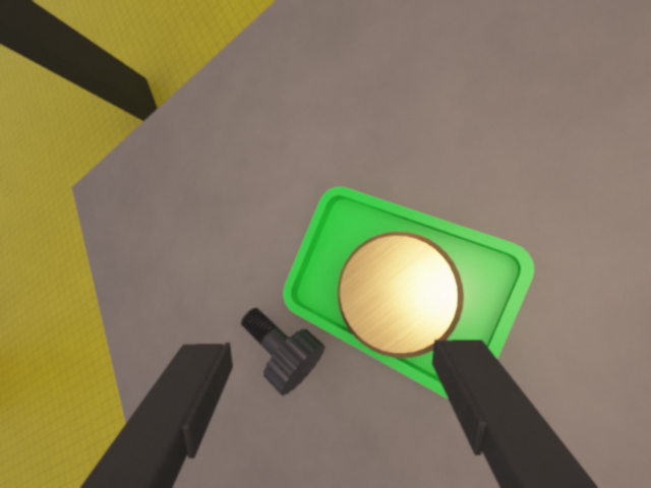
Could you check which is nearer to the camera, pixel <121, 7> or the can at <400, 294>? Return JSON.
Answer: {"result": "can at <400, 294>"}
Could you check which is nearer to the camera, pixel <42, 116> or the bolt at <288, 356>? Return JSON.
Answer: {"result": "bolt at <288, 356>"}
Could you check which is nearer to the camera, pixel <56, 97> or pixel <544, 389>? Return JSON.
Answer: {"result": "pixel <544, 389>"}
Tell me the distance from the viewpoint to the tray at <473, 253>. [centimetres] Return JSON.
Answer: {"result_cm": 23.1}
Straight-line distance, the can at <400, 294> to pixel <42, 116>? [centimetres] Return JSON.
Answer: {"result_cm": 265.4}
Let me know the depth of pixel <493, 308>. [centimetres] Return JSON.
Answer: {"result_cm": 22.2}
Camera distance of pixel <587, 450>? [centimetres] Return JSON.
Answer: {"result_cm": 19.5}
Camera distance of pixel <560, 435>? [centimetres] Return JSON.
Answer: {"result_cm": 20.1}
